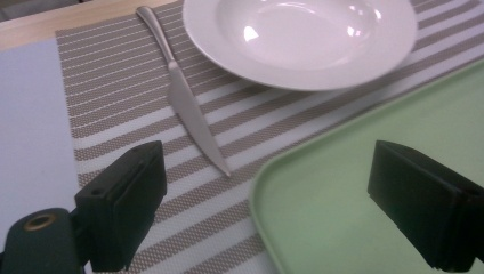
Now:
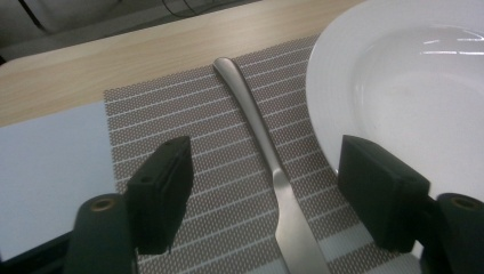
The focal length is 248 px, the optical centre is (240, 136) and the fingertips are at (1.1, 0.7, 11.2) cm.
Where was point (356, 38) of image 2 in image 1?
out of view
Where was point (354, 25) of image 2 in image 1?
out of view
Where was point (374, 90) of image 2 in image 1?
[241, 15]
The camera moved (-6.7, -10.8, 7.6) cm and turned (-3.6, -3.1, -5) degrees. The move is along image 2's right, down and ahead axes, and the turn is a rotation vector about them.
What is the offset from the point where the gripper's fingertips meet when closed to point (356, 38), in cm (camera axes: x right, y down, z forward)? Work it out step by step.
Match in image 1: out of view, so can't triangulate
Depth ≈ 17.0 cm
Right of the camera = (x - centre x) * depth / focal length = (356 - 240) * 17.0 / 248 = 8.0 cm
Down from the camera = (y - centre y) * depth / focal length = (38 - 136) * 17.0 / 248 = -6.7 cm
From the fingertips = (right, down, depth) - fingertips = (8.0, -6.7, 17.0) - (1.1, 0.7, 11.2) = (6.9, -7.4, 5.8) cm
Is that point where the fingertips would close? no
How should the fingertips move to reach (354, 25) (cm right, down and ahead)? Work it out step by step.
Match in image 1: out of view, so can't triangulate
Depth ≈ 17.3 cm
Right of the camera = (x - centre x) * depth / focal length = (354 - 240) * 17.3 / 248 = 8.0 cm
Down from the camera = (y - centre y) * depth / focal length = (25 - 136) * 17.3 / 248 = -7.7 cm
From the fingertips = (right, down, depth) - fingertips = (8.0, -7.7, 17.3) - (1.1, 0.7, 11.2) = (6.9, -8.4, 6.1) cm
Is that point where the fingertips would close? no
